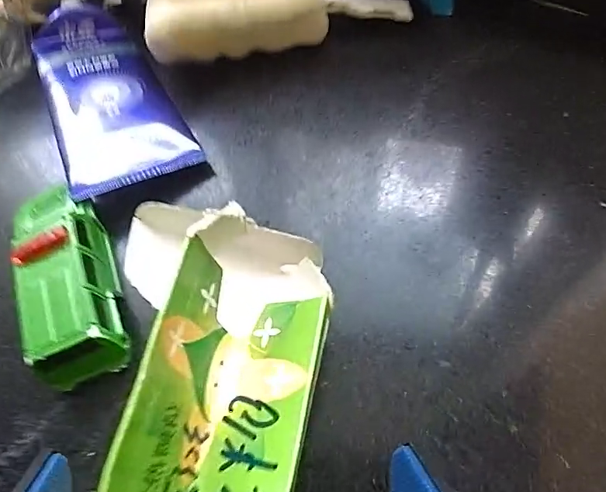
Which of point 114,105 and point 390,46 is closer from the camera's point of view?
point 114,105

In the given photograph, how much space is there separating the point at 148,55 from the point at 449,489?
227 millimetres

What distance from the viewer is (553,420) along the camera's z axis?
130 mm

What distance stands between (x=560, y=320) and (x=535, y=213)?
0.138 ft

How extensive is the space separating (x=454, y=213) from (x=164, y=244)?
101 millimetres

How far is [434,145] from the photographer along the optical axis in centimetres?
18.2

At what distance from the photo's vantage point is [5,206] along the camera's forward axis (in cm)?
18.2

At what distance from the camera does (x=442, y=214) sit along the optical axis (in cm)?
16.7

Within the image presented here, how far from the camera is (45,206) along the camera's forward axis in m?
0.16

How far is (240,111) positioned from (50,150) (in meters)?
0.09

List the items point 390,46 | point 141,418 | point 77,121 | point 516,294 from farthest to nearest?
point 390,46 → point 77,121 → point 516,294 → point 141,418

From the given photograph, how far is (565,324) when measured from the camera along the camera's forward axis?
145 millimetres

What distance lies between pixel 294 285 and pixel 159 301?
41 millimetres

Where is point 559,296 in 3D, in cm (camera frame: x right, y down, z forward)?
(9.1, 1.4, 15.0)

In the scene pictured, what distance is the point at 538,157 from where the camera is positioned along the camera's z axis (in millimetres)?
179

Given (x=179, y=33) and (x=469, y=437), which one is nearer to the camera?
(x=469, y=437)

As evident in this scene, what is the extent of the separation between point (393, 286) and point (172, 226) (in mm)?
73

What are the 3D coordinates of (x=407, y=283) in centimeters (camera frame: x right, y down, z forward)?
(3.5, 1.2, 15.4)

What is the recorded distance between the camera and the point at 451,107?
0.633 feet

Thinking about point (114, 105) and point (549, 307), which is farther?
point (114, 105)

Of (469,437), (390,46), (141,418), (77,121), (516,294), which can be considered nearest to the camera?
(141,418)

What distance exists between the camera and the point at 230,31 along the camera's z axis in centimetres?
19.1

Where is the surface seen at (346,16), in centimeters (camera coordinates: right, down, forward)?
(2.6, -12.0, 22.8)
